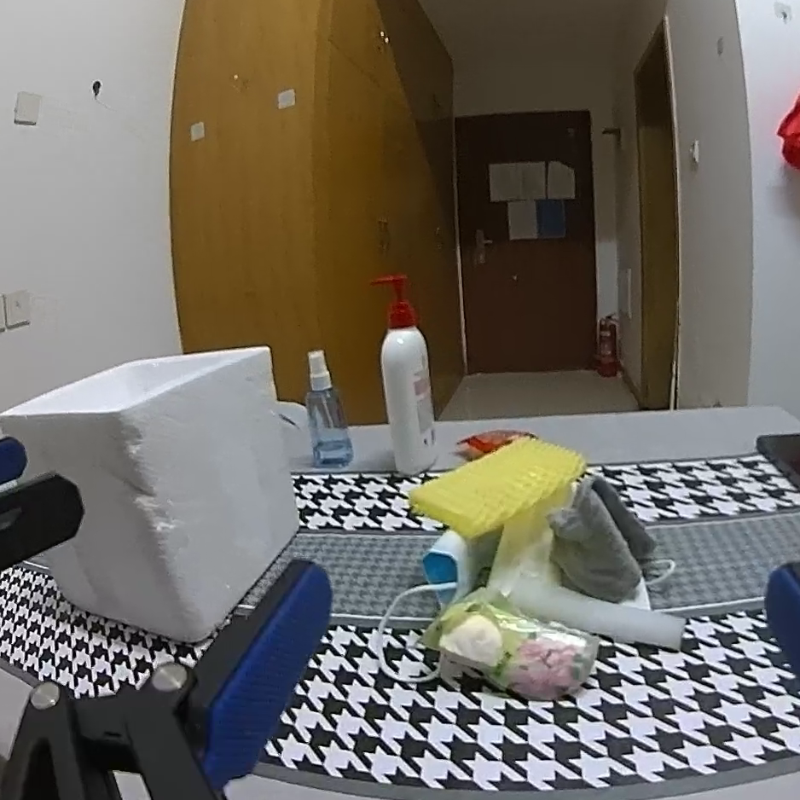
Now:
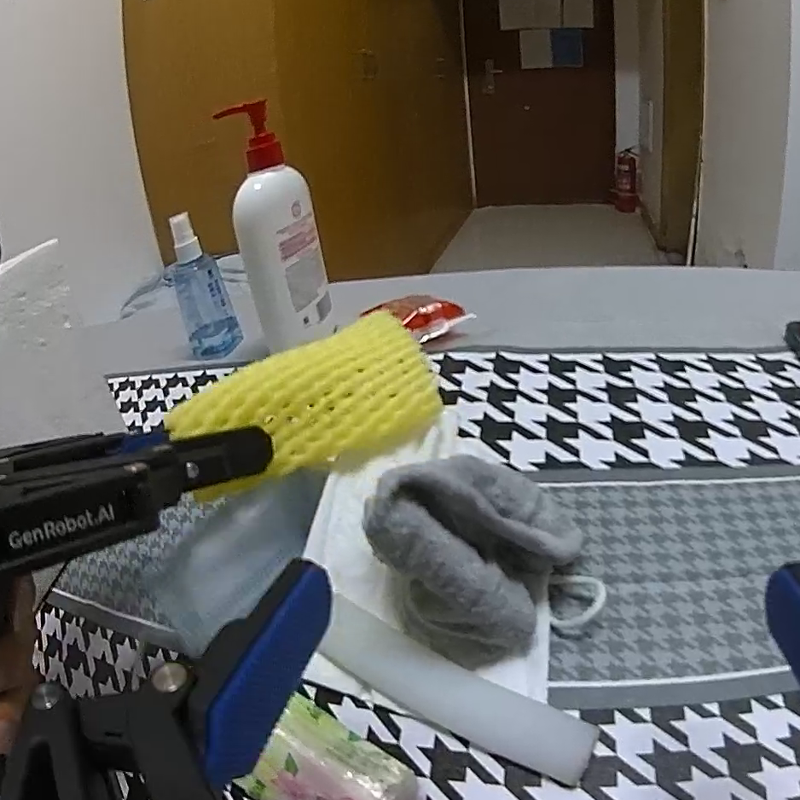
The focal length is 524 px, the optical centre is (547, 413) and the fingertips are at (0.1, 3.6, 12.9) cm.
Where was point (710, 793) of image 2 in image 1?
[752, 648]
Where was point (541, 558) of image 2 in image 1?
[639, 541]
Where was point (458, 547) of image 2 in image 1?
[612, 521]
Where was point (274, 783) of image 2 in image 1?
[518, 650]
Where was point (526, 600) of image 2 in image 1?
[636, 563]
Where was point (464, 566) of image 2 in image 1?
[614, 530]
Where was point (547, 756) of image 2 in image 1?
[660, 637]
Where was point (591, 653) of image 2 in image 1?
[669, 597]
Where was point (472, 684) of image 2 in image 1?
[611, 607]
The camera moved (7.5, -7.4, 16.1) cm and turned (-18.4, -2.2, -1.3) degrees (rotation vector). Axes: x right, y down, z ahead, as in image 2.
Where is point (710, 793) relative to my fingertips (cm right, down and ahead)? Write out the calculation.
Same point in image 1: (752, 648)
Lens distortion: too large to triangulate
Estimated depth ≈ 13.0 cm
Right of the camera ≈ 5.3 cm
Down from the camera ≈ 12.3 cm
Offset = (right, down, depth) - fingertips = (5.3, 12.3, 13.0) - (0.1, 3.6, 12.9) = (5.2, 8.7, 0.1) cm
If I closed now, would that point be between the fingertips? no
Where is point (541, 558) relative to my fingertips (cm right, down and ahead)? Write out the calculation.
Same point in image 1: (639, 541)
Lens distortion: small
Corrected for the turn = (639, 541) rotated by (18.4, 2.2, 1.3) degrees = (656, 373)
Disparity in y = 373 - 558 = -185 px
Pixels from centre = 373 - 413 = -40 px
Depth = (focal length · move down - pixels from centre · move ahead) / disparity = (524 · (-7.4) - (-40) · 16.1) / (-185) = (-3877.6 - (-644)) / (-185) = -3233.6 / (-185) = 17.5 cm
Right of the camera ≈ -0.2 cm
Down from the camera ≈ 5.0 cm
Offset = (right, down, depth) - fingertips = (-0.2, 5.0, 17.5) - (0.1, 3.6, 12.9) = (-0.3, 1.4, 4.6) cm
If I closed now, would that point be between the fingertips? no
